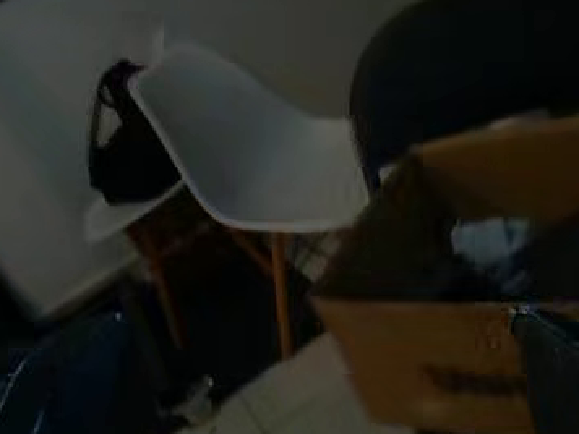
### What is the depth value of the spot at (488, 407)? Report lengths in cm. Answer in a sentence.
The spot at (488, 407) appears at a camera distance of 59.3 centimeters.

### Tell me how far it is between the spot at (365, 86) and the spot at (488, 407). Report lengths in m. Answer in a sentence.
A straight line from the spot at (365, 86) to the spot at (488, 407) would be 0.447 meters long.

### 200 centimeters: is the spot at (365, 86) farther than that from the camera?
Nope

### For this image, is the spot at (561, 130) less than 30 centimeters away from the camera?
Nope

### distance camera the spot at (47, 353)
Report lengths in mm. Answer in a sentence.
The depth of the spot at (47, 353) is 90 millimeters.

